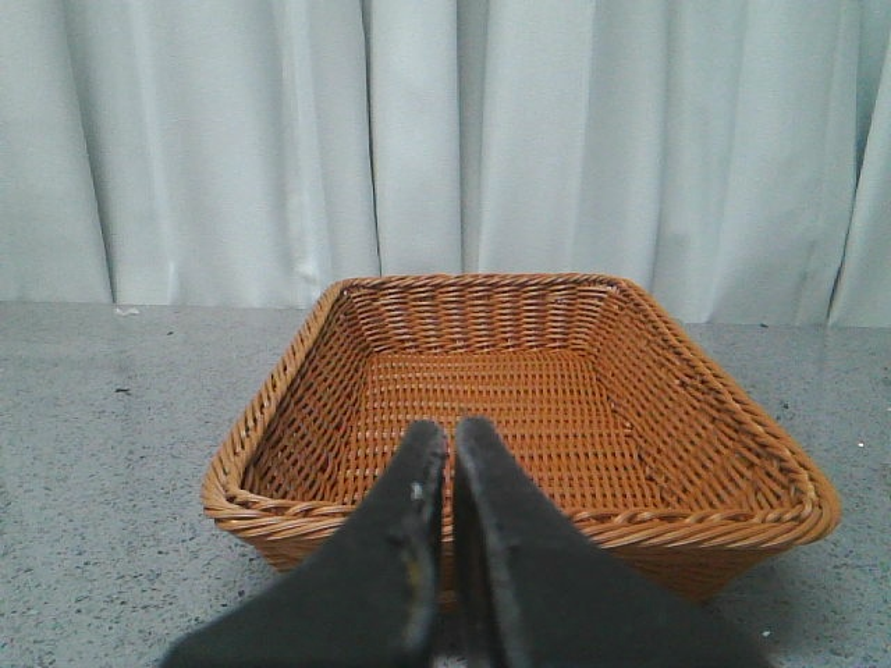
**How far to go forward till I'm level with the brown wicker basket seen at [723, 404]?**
The fingertips would draw even with the brown wicker basket seen at [723, 404] after a forward move of 20 cm.

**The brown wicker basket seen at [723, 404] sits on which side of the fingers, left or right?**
The side of the gripper that the brown wicker basket seen at [723, 404] is on is the right.

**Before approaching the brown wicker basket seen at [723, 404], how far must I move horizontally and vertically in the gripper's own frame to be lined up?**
The in-plane displacement from the gripper axis to the brown wicker basket seen at [723, 404] amounts to 14 cm to the right and 9 cm down.

